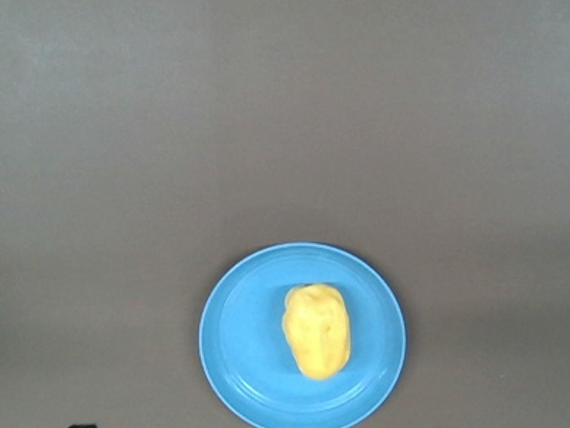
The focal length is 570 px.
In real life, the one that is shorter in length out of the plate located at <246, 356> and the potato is the potato.
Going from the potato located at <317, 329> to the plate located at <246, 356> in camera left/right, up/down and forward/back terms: 6.9cm left, 3.8cm down and 5.9cm forward.
